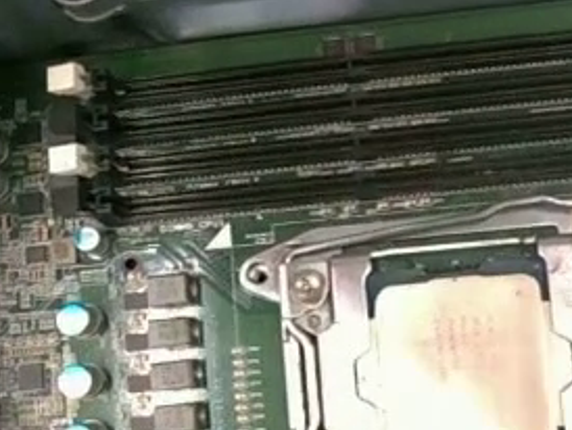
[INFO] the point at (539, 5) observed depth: 212 mm
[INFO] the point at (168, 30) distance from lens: 221 mm
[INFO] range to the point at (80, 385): 199 mm
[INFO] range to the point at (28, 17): 208 mm
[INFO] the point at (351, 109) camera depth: 210 mm
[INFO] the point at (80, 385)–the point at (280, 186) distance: 69 mm
